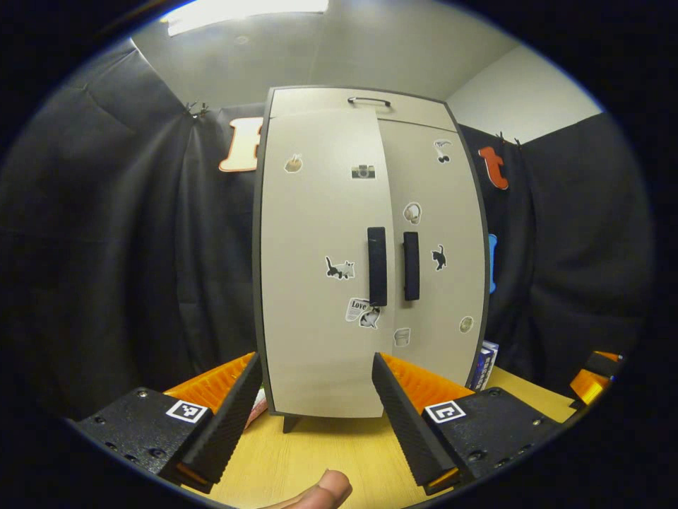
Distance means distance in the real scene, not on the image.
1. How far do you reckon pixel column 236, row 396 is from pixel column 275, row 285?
Roughly 13.1 inches
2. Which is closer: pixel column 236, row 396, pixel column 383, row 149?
Pixel column 236, row 396
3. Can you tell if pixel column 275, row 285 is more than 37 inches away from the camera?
No
